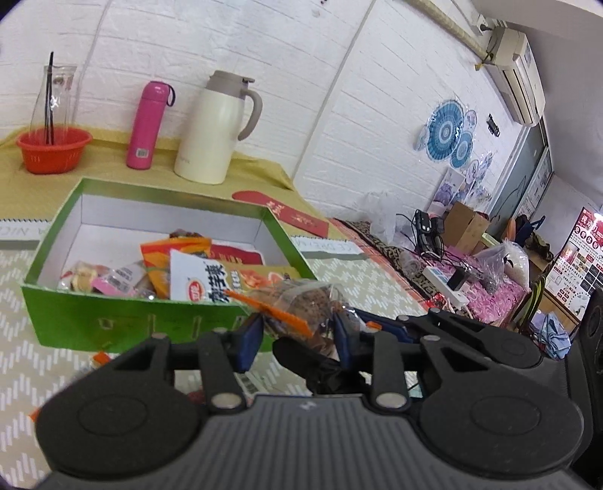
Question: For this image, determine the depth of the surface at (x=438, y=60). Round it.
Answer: Roughly 85 cm.

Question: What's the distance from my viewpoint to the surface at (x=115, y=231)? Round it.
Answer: Roughly 31 cm.

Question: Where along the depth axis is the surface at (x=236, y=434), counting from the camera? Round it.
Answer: Roughly 5 cm.

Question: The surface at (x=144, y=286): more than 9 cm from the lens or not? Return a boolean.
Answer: True

